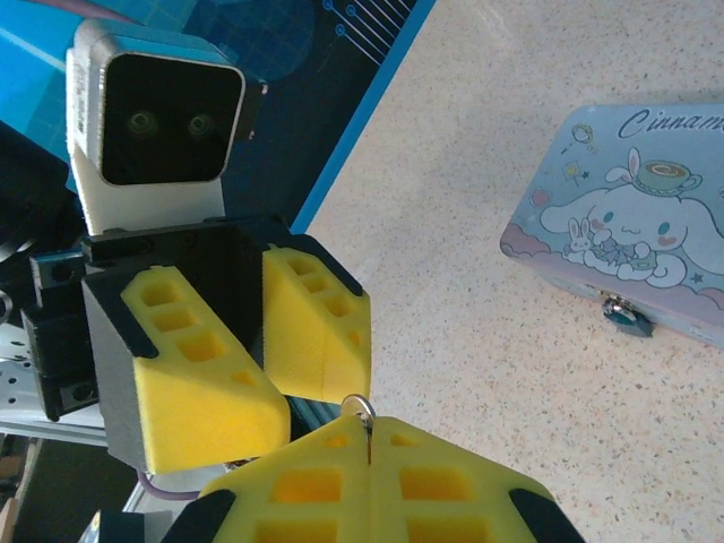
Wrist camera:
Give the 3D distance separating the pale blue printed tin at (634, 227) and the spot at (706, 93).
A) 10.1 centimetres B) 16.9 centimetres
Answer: B) 16.9 centimetres
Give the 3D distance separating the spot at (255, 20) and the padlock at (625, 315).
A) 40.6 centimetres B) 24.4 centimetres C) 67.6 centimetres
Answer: C) 67.6 centimetres
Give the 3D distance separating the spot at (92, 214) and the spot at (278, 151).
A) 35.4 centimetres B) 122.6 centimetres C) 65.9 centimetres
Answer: C) 65.9 centimetres
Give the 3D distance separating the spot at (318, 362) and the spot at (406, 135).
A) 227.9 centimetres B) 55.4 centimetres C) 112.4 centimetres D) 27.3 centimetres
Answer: B) 55.4 centimetres
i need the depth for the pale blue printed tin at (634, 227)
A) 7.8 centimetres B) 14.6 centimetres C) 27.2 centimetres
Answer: C) 27.2 centimetres
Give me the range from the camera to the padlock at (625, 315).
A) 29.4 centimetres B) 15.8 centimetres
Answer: A) 29.4 centimetres
